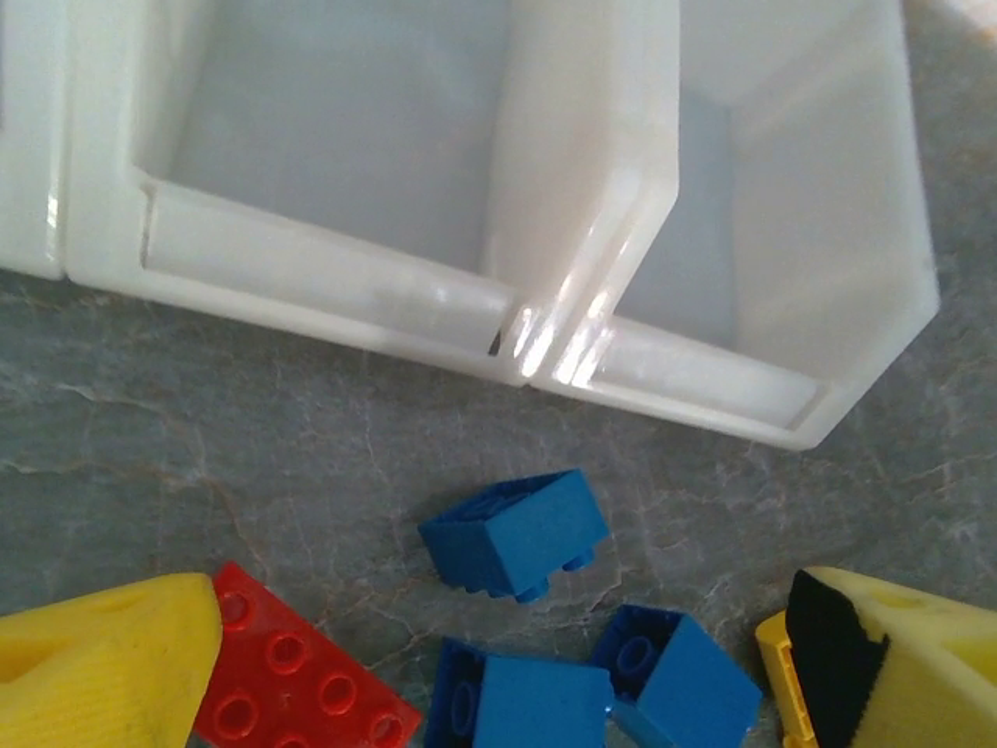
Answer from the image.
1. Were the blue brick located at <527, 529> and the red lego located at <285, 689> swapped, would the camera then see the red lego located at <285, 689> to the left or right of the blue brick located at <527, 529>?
Right
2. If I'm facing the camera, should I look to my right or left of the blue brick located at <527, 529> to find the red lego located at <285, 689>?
Right
